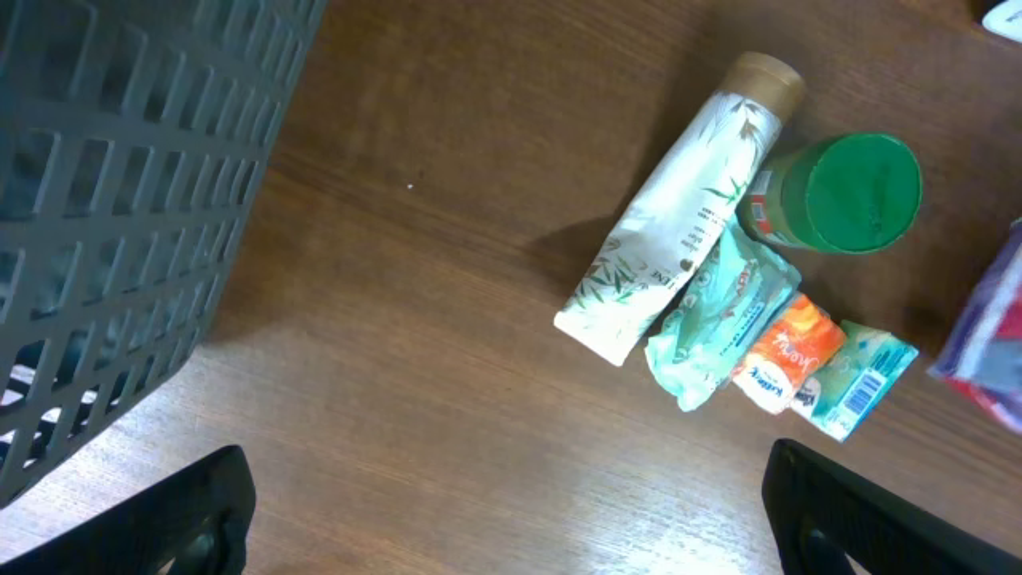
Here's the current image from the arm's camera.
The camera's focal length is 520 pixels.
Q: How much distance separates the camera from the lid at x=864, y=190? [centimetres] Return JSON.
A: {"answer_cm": 28.0}
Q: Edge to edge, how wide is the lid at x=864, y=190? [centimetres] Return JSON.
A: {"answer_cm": 6.5}
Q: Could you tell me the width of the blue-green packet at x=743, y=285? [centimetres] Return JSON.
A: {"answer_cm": 5.6}
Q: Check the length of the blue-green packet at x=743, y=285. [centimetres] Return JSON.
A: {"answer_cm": 11.9}
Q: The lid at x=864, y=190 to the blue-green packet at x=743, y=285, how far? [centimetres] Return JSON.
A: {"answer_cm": 8.4}
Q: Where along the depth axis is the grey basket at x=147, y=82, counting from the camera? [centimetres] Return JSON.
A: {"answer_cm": 17.2}
